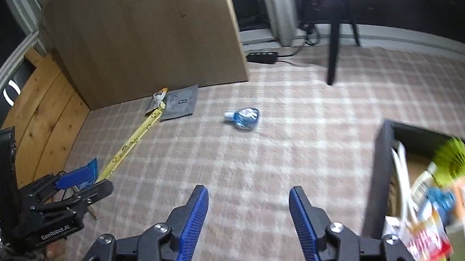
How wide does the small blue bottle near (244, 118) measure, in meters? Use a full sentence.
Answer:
Edge to edge, the small blue bottle near (244, 118) spans 0.032 m.
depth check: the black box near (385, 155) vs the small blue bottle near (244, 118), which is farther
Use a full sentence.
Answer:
Ranking the black box near (385, 155) and the small blue bottle near (244, 118) by depth, the farther comes out as the small blue bottle.
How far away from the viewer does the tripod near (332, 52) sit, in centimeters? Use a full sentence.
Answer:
The camera sees the tripod near (332, 52) at a depth of 27.2 cm.
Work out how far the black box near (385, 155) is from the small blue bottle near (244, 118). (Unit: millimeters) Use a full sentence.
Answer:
The black box near (385, 155) and the small blue bottle near (244, 118) sit about 197 mm from each other.
